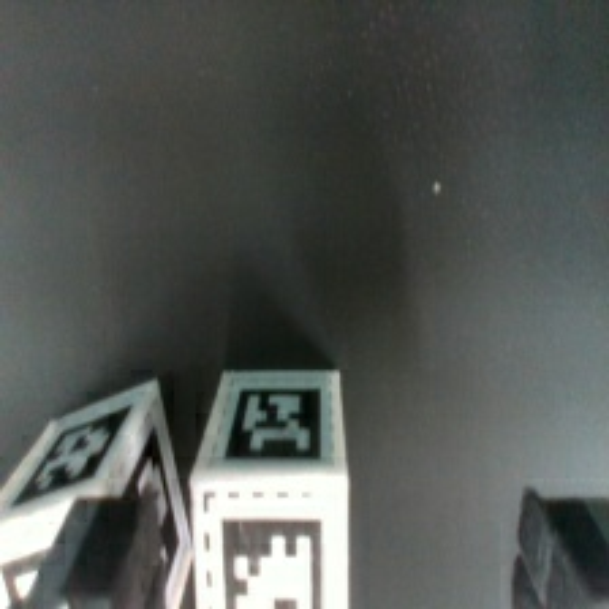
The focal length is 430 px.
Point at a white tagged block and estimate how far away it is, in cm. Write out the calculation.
Location: (270, 479)
Edges: (191, 490), (346, 490)
Size in pixels = 346 - 191 = 155 px
Real size ≈ 3.0 cm
Depth = focal length · real size / size in pixels = 430 · 3.0 / 155 = 8.3 cm
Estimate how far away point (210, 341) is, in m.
0.11
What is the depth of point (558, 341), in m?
0.11
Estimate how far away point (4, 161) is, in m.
0.10
